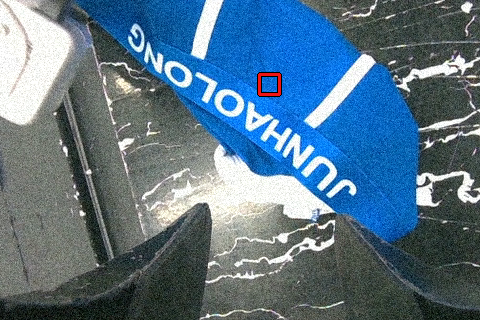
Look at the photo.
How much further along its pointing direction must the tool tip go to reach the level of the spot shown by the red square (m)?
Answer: 0.119m
